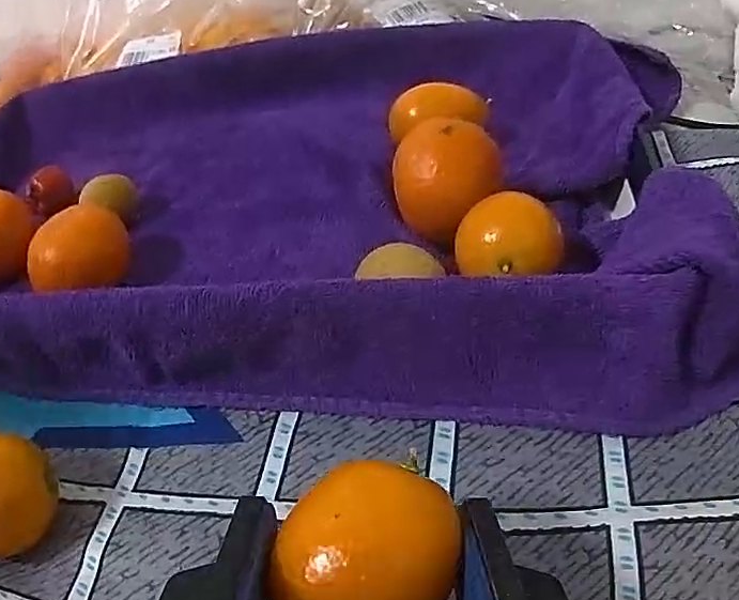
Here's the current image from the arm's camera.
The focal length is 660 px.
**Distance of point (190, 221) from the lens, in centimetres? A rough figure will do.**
26 cm

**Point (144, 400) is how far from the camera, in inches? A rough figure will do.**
7 in

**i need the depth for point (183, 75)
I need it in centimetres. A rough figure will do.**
34 cm

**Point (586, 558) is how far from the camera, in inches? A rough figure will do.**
5 in

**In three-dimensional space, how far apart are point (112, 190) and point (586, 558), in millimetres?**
221 mm

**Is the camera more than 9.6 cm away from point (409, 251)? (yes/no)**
yes

